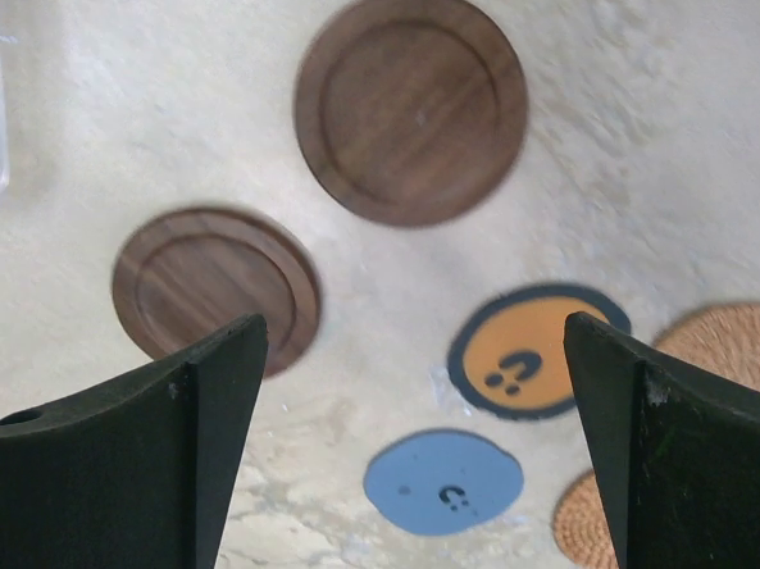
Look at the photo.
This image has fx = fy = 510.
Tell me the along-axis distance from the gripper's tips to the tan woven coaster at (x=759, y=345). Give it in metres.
Approx. 0.048m
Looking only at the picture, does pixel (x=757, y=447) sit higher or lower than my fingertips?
Lower
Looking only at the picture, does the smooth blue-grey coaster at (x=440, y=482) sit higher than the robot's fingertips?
No
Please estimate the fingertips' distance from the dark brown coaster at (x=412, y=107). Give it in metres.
Approx. 0.089m
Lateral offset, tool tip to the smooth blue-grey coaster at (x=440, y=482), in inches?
Right by 0.5in
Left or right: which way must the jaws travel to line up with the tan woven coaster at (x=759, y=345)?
Right
